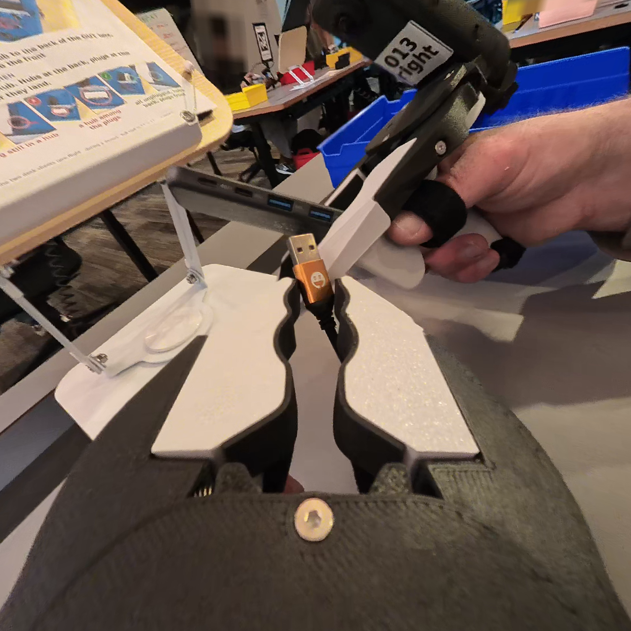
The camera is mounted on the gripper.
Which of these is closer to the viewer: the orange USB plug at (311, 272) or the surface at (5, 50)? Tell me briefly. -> Closer: the orange USB plug at (311, 272)
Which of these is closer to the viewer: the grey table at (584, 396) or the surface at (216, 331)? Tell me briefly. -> Closer: the surface at (216, 331)
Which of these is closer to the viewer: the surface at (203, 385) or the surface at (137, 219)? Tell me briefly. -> Closer: the surface at (203, 385)
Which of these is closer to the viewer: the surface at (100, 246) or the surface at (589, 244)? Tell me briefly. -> Closer: the surface at (589, 244)
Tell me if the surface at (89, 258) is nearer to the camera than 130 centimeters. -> no
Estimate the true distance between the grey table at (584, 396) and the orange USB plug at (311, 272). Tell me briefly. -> About 18.7 centimeters.
